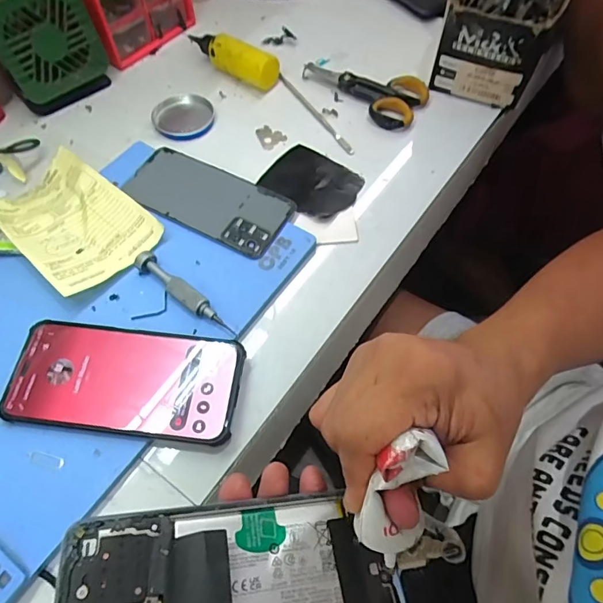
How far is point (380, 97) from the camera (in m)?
0.501
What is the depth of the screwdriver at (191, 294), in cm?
37.3
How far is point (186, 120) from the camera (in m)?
0.487
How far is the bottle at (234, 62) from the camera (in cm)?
52.4
